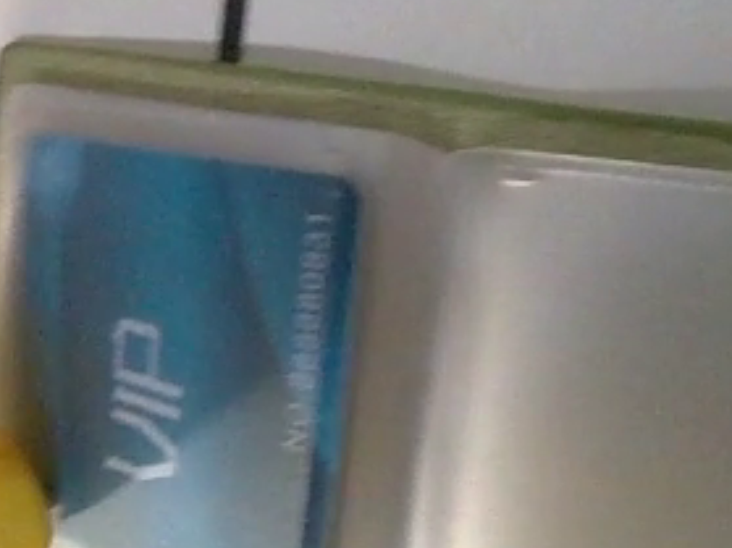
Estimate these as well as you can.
What's the camera's distance to the spot at x=680, y=51? -> Roughly 0.104 m.
Find the depth of the spot at x=182, y=163. -> Depth: 0.122 m.
Tell me how far into the scene the spot at x=145, y=218 sits, measured from the camera. -> It's 0.125 m away.
